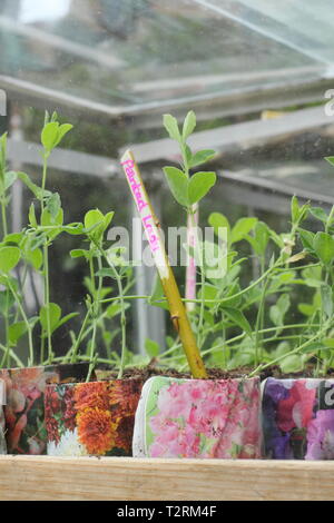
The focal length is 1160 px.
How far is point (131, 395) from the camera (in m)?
0.72
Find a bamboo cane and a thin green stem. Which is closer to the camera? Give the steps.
Bamboo cane: at (163, 266), depth ≈ 69.3 cm
Thin green stem: at (26, 322), depth ≈ 82.0 cm
Compare the depths: 69.3 < 82.0
Closer: bamboo cane
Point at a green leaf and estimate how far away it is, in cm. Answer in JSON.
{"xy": [177, 185], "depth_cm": 69.9}
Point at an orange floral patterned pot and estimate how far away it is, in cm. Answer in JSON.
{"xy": [91, 417], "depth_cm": 71.4}
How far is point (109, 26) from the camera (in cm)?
106.9
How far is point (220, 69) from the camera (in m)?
1.14
